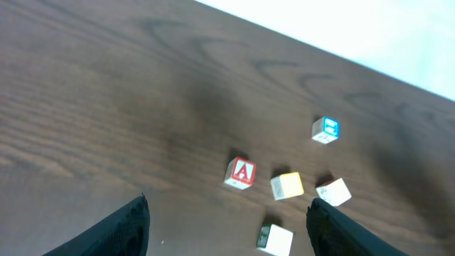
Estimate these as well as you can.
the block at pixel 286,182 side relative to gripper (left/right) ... right
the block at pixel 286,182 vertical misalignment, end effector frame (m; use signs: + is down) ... 0.126
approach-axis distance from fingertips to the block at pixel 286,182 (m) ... 0.173
